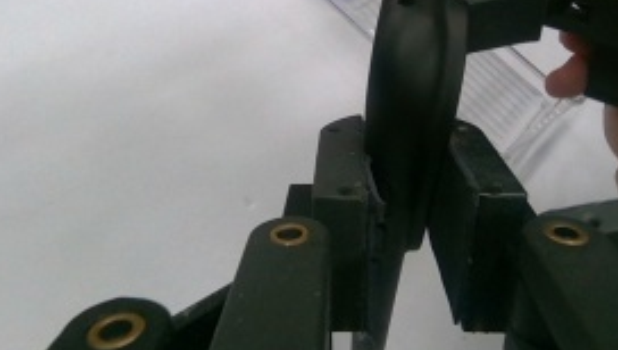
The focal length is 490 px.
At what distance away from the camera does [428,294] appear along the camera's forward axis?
0.908 ft

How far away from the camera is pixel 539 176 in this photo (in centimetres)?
34.8

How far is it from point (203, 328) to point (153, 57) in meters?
0.254

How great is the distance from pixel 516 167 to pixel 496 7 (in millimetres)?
194

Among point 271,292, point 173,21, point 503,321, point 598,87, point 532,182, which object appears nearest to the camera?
point 271,292

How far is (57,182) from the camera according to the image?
24.8cm

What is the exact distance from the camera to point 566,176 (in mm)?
356

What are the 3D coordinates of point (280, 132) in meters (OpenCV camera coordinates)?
(-0.016, -0.026, 0.300)

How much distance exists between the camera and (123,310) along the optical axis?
0.211ft

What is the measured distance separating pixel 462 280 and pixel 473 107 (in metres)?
0.300

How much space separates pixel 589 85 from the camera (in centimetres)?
19.5

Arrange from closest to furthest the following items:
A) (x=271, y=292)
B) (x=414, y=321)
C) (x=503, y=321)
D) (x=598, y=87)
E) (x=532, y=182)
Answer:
(x=271, y=292) → (x=503, y=321) → (x=598, y=87) → (x=414, y=321) → (x=532, y=182)

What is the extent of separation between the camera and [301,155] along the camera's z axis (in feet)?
0.973

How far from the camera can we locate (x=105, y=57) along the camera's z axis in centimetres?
29.0

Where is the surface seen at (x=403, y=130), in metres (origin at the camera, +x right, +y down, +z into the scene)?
(0.017, -0.008, 0.088)

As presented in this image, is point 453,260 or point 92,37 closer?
point 453,260

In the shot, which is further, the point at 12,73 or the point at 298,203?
the point at 12,73

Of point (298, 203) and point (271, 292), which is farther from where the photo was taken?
point (298, 203)

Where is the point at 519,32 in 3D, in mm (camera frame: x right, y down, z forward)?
(83, -56, 187)

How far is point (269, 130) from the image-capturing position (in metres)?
0.298

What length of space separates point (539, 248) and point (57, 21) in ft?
0.993

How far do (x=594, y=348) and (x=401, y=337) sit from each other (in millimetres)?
220

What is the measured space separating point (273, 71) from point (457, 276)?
25.5cm
